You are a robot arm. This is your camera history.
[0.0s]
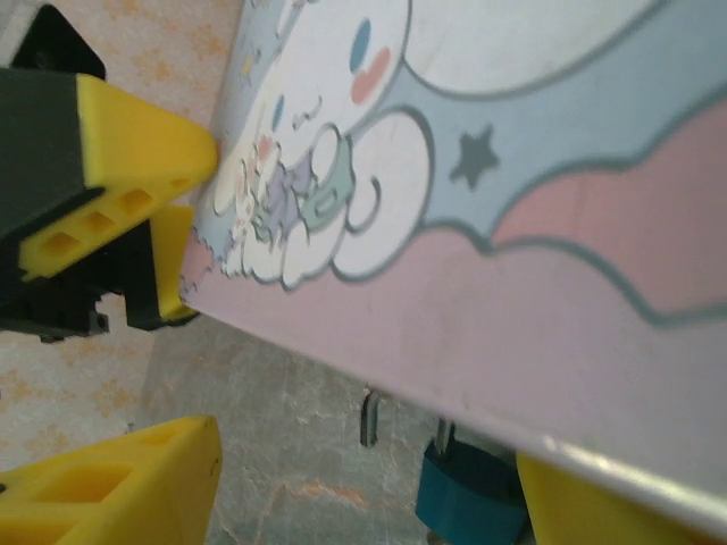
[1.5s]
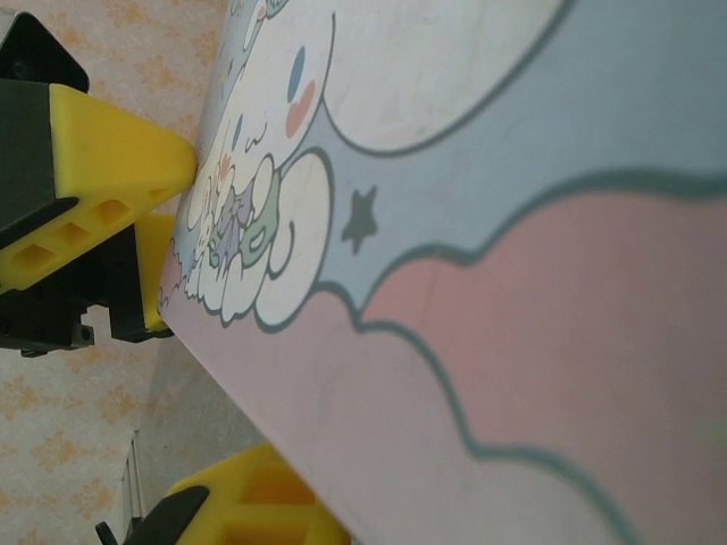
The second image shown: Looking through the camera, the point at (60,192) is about 11 cm away.
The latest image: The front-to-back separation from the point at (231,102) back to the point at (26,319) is 5 cm.
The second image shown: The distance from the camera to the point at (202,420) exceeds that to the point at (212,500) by 29 cm.
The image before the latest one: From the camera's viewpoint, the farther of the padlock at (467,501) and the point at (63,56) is the point at (63,56).
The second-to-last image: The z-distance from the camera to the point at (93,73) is 20 cm.
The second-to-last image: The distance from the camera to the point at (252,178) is 10 cm.
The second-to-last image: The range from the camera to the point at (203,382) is 37 cm.
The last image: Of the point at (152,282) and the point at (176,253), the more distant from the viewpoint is the point at (152,282).
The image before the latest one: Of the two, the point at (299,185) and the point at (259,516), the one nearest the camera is the point at (299,185).
